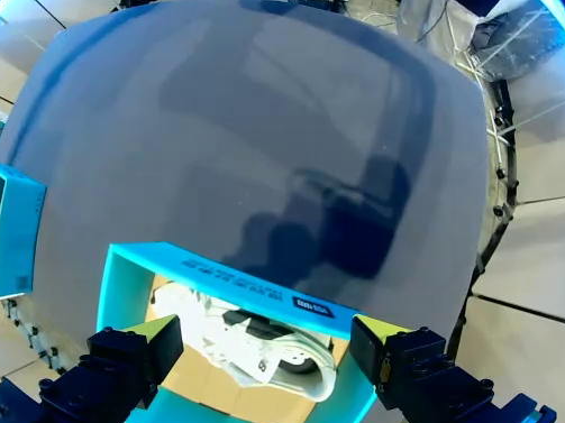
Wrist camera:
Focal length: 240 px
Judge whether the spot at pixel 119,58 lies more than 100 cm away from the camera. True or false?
false
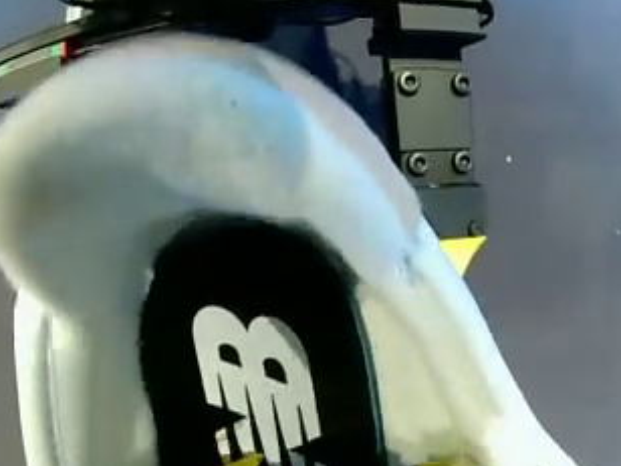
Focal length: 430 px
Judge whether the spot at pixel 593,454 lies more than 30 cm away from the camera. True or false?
false
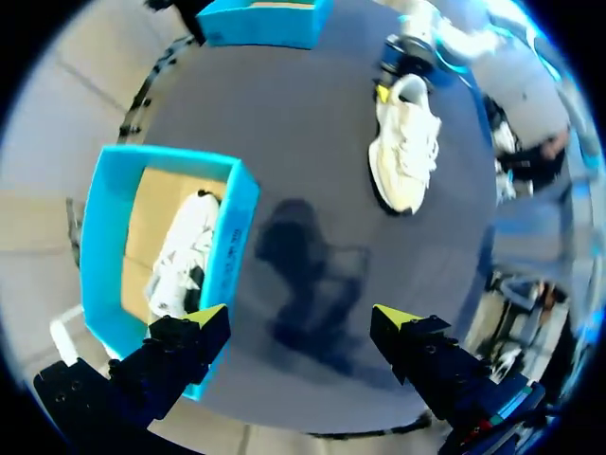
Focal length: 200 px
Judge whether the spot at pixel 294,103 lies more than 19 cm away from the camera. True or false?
true
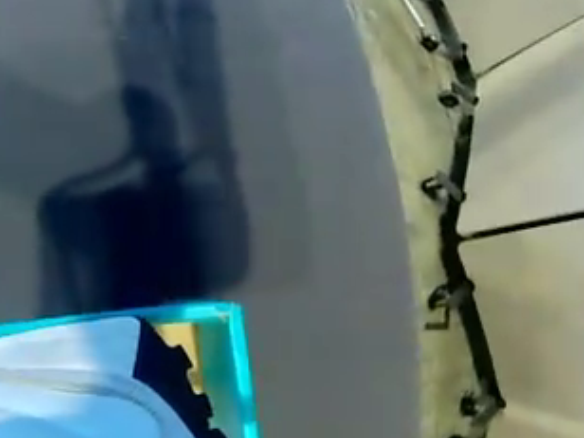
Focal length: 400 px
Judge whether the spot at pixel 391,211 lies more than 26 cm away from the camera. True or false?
true
